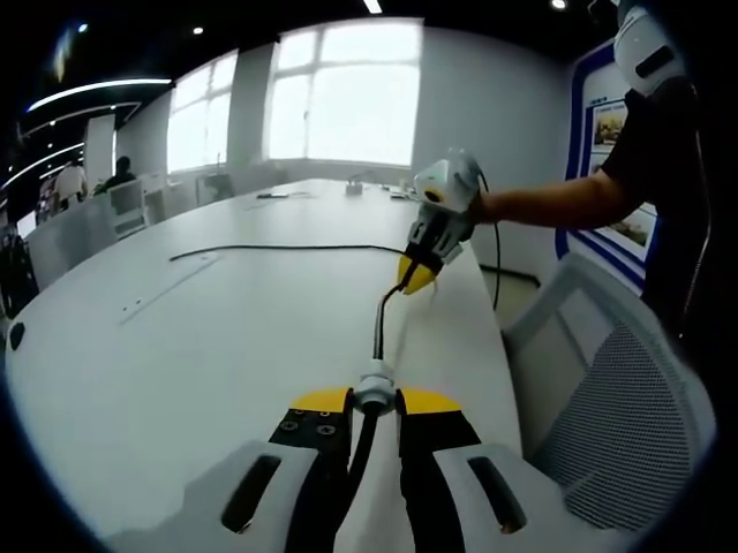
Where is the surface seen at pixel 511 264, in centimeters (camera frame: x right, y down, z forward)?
(150.6, -15.1, 236.2)

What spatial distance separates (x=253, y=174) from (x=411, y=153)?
6.478 feet

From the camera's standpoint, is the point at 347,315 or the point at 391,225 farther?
the point at 391,225

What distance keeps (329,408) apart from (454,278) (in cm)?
44.6

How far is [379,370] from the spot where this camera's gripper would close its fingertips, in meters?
0.013

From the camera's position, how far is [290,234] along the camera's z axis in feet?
2.085

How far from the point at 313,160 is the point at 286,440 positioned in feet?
9.203

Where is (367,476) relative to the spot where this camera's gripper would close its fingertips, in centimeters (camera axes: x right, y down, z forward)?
(-0.9, 10.5, 3.7)

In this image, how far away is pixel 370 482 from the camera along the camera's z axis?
14.7 cm

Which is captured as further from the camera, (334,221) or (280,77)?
(280,77)

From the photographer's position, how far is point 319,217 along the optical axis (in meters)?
0.819

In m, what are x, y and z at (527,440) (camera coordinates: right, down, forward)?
(0.168, 0.178, 0.182)

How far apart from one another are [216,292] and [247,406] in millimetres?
242

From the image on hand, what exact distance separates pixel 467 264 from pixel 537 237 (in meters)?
2.208

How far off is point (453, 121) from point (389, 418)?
245.5 centimetres

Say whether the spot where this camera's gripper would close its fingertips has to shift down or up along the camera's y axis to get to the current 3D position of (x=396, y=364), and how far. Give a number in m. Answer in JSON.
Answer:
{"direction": "down", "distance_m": 0.043}

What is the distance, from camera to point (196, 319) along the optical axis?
28.9 centimetres

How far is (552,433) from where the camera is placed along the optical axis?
0.161 m

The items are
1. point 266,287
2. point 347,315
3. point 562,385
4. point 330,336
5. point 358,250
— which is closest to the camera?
point 562,385

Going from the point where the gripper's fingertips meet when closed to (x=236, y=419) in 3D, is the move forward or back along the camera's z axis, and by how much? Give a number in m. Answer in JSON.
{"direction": "forward", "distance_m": 0.062}

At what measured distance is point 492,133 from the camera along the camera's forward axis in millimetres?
1816

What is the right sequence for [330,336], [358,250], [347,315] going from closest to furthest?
[330,336], [347,315], [358,250]

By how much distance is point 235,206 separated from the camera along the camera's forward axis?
92.1 centimetres

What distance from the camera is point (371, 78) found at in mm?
1895

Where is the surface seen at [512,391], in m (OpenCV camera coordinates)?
(0.167, 0.136, 0.236)

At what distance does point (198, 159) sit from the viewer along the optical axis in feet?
9.066
